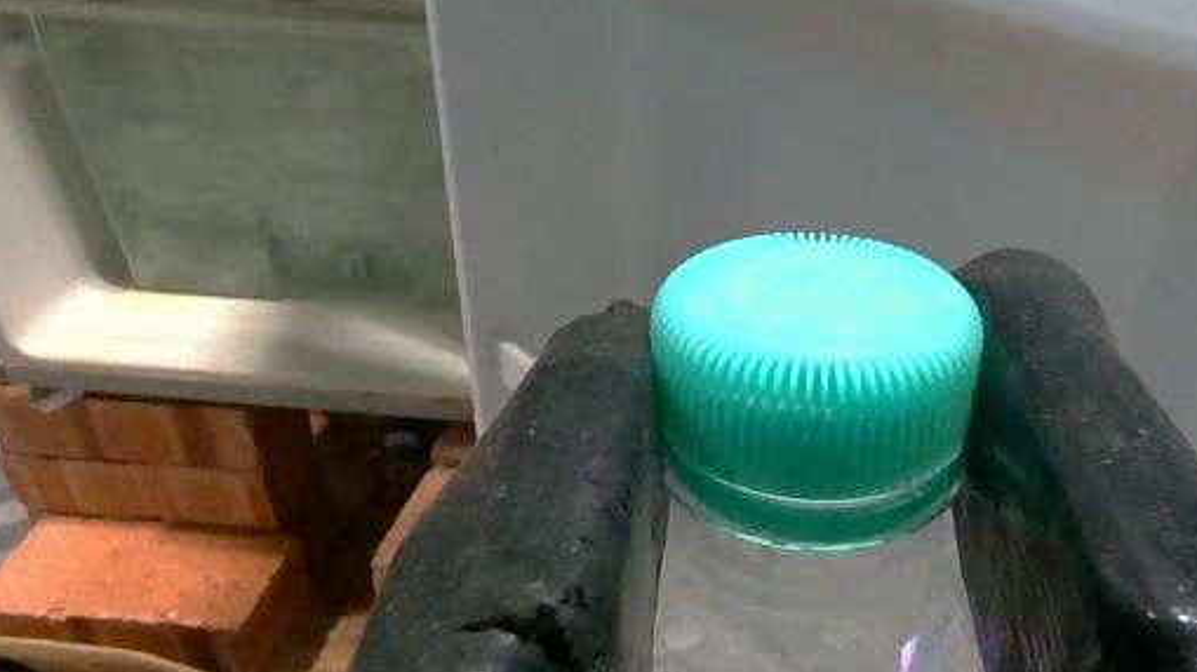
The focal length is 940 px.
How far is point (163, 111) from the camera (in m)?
0.65
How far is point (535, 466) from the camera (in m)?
0.07
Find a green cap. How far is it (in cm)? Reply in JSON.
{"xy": [814, 353], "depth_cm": 7.5}
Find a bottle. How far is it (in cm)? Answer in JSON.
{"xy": [814, 424], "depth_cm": 7.4}
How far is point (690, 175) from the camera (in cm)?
41.6
